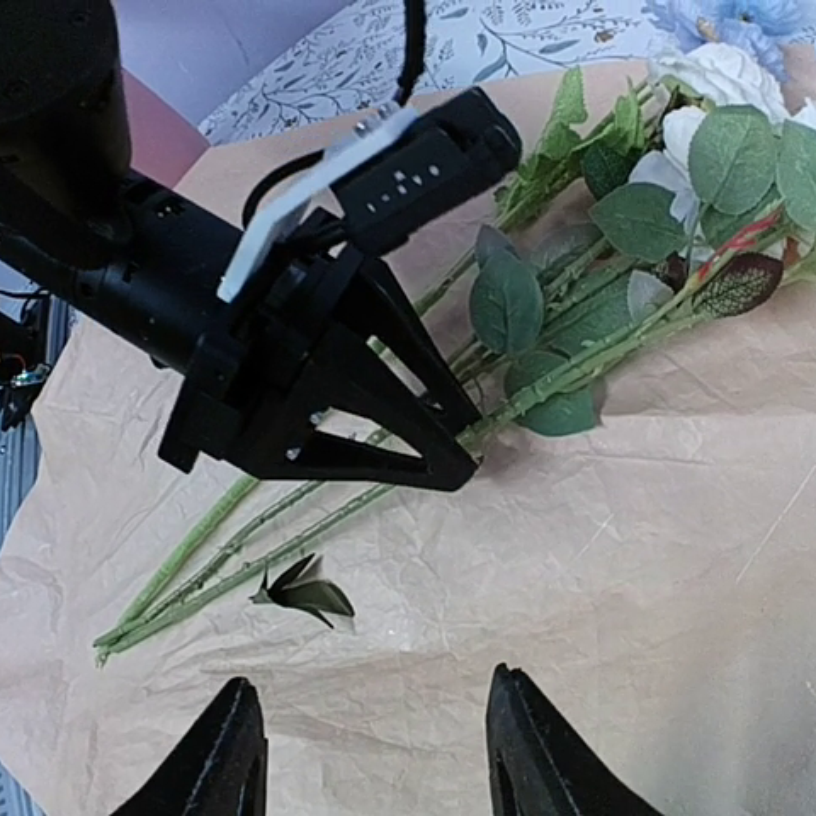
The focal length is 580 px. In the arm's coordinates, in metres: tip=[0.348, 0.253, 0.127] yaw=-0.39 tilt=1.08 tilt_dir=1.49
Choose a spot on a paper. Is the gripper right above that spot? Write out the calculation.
Paper: at (689, 565)
Where the gripper would land: (543, 701)
Error right in the image ≈ 0.057 m
Error up in the image ≈ 0.037 m
Image right, in the arm's axes = (cos(yaw), sin(yaw)) = (cos(-0.39), sin(-0.39)) = (0.925, -0.380)
Image up, in the arm's axes = (-sin(yaw), cos(yaw)) = (0.380, 0.925)
Move = error right * image right + error up * image up = 0.057 * (0.925, -0.380) + 0.037 * (0.380, 0.925) = (0.067, 0.013) m
Goal = tip + move = (0.348, 0.253) + (0.067, 0.013) = (0.415, 0.266) m
Distance to move = sqrt(0.067^2 + 0.013^2) = 0.068 m
Lined up (within 0.02 m)? 0.068 >= 0.02, so no
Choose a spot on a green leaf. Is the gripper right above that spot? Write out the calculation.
Green leaf: at (733, 145)
Where the gripper would land: (543, 701)
Error right in the image ≈ 0.125 m
Error up in the image ≈ 0.165 m
Image right, in the arm's axes = (cos(yaw), sin(yaw)) = (cos(-0.39), sin(-0.39)) = (0.925, -0.380)
Image up, in the arm's axes = (-sin(yaw), cos(yaw)) = (0.380, 0.925)
Move = error right * image right + error up * image up = 0.125 * (0.925, -0.380) + 0.165 * (0.380, 0.925) = (0.178, 0.105) m
Goal = tip + move = (0.348, 0.253) + (0.178, 0.105) = (0.526, 0.358) m
Distance to move = sqrt(0.178^2 + 0.105^2) = 0.207 m
Lined up (within 0.02 m)? 0.207 >= 0.02, so no
